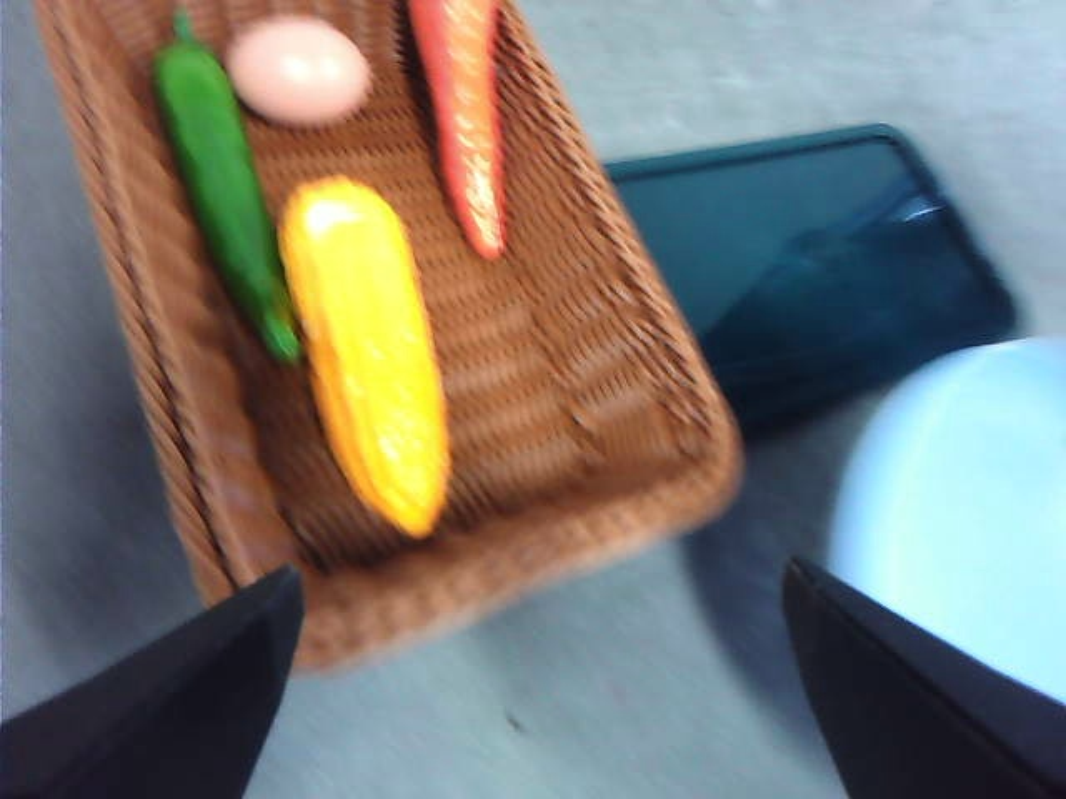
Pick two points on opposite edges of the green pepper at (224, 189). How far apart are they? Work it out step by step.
True size ~ 2.7 cm
Endpoints: (190, 201), (257, 179)
Size in the image = sqrt((257 - 190)**2 + (201 - 179)**2) = 71 px
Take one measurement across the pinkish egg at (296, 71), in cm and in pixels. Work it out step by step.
True size ~ 6.1 cm
Endpoints: (229, 71), (370, 71)
Size in the image = 370 - 229 = 141 px
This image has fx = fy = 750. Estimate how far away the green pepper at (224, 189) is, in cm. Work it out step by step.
Depth = focal length * true size / size in the image = 750 * 2.7 / 71 = 28.5 cm
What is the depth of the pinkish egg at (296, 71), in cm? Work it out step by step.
Depth = focal length * true size / size in the image = 750 * 6.1 / 141 = 32.4 cm
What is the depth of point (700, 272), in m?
0.410
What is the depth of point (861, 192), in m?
0.480
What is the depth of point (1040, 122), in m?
0.585
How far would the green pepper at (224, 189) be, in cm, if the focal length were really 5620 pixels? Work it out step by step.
Depth = focal length * true size / size in the image = 5620 * 2.7 / 71 = 213.7 cm
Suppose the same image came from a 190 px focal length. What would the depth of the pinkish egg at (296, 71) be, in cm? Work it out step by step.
Depth = focal length * true size / size in the image = 190 * 6.1 / 141 = 8.2 cm
